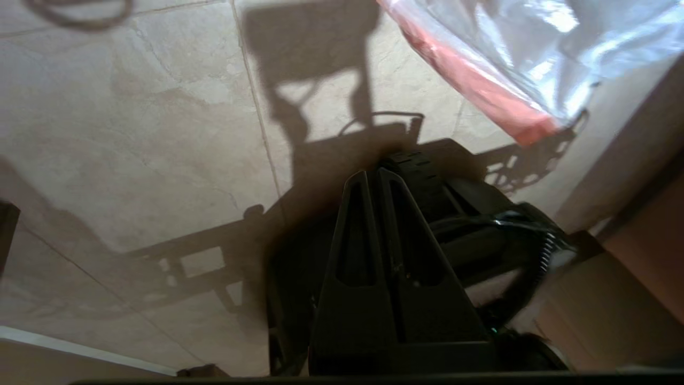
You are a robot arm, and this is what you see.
Seen from the camera, point column 48, row 96 lies at a depth of 34 cm.
Seen from the camera, point column 93, row 203 lies at a depth of 44 cm.
Seen from the camera, point column 93, row 43 lies at a depth of 31 cm.
Seen from the camera, point column 156, row 348 lies at a depth of 77 cm.
Seen from the camera, point column 373, row 160 lies at a depth of 57 cm.
Seen from the camera, point column 200, row 228 lies at a depth of 54 cm.
A string stretched from point column 480, row 237 to point column 48, row 96 would measure 48 cm.
Point column 480, row 237 has a depth from the camera of 42 cm.
